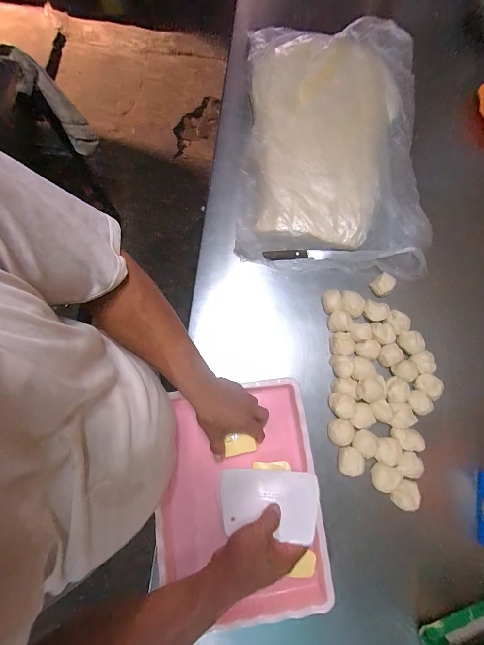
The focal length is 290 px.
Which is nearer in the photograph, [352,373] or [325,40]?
[352,373]

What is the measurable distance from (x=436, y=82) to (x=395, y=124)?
0.903ft

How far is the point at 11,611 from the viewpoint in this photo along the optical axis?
18.2cm

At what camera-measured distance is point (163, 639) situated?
30.8cm

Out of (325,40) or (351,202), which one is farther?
(325,40)

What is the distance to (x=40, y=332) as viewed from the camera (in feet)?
0.628

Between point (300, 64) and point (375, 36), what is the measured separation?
0.567 feet

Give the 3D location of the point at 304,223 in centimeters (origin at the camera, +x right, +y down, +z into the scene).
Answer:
(12.5, -20.0, 57.6)

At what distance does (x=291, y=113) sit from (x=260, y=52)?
0.760ft

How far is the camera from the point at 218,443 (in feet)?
1.523

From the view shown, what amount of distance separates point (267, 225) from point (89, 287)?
0.383 m

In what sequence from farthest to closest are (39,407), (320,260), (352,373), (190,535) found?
(320,260) → (352,373) → (190,535) → (39,407)

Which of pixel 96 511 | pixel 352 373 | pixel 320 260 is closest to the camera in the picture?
pixel 96 511

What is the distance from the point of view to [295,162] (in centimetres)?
59.9

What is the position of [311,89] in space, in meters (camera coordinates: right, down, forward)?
(0.155, -0.523, 0.643)

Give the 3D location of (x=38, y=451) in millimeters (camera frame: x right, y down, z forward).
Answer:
(-139, 88, 196)

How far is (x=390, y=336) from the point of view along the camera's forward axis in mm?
563

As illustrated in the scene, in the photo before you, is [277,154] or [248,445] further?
[277,154]

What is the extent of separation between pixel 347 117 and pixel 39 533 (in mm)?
823

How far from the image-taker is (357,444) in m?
0.529

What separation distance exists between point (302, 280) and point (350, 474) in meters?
0.378

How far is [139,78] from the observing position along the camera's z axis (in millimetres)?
632

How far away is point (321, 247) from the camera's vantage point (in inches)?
23.74
